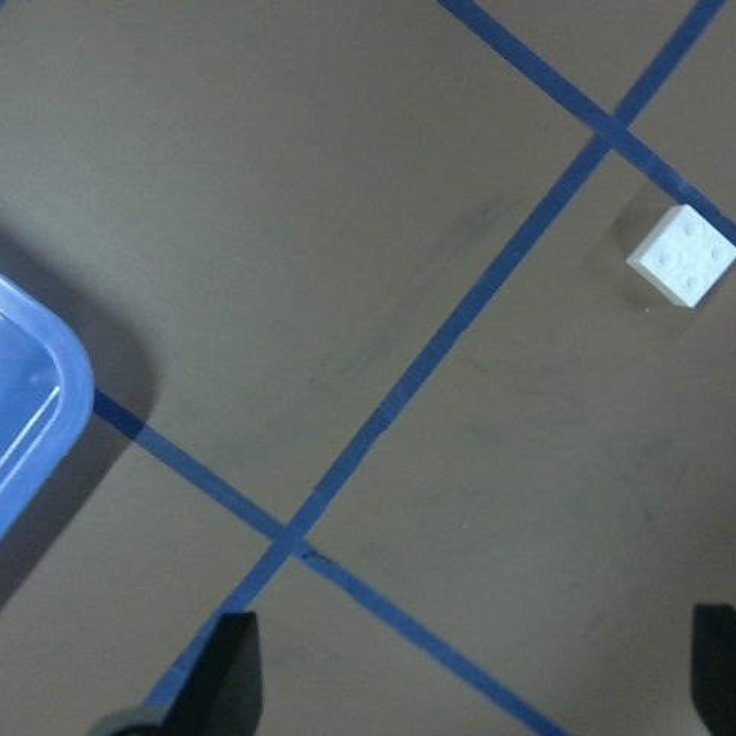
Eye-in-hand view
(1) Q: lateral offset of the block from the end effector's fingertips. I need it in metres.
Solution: It comes to 0.102 m to the right.
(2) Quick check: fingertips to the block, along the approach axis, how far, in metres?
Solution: The block is 0.160 m ahead.
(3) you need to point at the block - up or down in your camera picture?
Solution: Direction: up.
